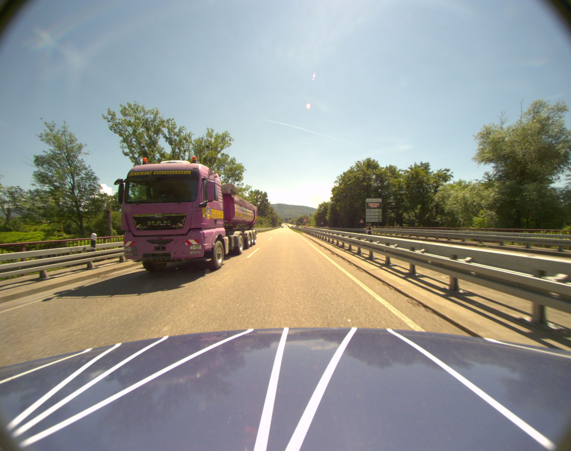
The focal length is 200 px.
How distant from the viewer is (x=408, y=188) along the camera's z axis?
34.0 meters

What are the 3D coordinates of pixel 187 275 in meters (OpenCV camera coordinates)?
(-3.50, 1.66, 7.05)

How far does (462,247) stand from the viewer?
1446 centimetres

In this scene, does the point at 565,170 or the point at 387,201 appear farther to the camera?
the point at 387,201

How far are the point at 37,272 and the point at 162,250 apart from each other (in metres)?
3.12

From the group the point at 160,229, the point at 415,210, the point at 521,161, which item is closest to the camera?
the point at 160,229

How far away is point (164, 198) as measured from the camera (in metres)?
7.19

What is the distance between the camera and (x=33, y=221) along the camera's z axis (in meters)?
37.1

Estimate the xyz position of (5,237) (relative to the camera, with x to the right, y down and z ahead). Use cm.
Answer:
(-8540, 311, 6097)

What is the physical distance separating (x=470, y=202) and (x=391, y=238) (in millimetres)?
9802

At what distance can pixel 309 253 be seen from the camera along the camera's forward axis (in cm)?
1156

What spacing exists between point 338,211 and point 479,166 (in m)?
35.9

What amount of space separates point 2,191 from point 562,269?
24065 millimetres

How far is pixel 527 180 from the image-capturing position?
76.7 ft

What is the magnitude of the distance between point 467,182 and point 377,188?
57.5 ft

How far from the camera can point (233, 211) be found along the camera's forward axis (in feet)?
32.1

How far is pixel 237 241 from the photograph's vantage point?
10254 mm

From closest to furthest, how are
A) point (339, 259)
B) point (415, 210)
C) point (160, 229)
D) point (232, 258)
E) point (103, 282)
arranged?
point (160, 229), point (103, 282), point (339, 259), point (232, 258), point (415, 210)

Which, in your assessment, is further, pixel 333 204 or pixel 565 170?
pixel 333 204

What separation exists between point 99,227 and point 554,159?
91.9m

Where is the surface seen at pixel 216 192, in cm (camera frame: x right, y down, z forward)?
(-259, -130, 743)

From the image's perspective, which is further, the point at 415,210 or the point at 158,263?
the point at 415,210

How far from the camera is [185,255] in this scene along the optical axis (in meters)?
5.88
